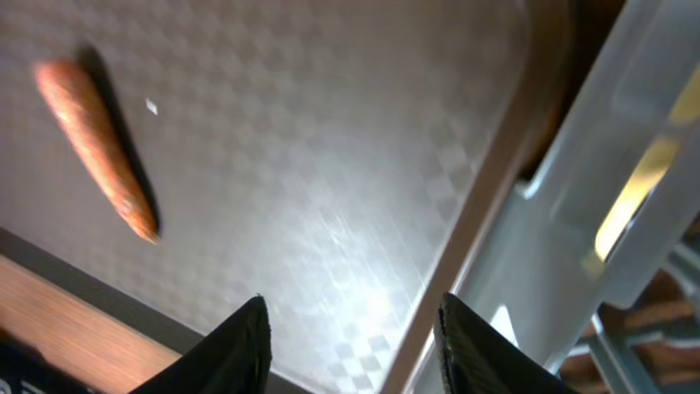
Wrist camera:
how about the carrot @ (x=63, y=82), up or down from the gripper axis in the gripper cam? up
How much further along its pointing direction must the tool tip go to reach the level of the carrot? No need to be exact. 148 millimetres
Need the left-right offset of the carrot wrt the fingertips. No need to be exact. left: 171 millimetres
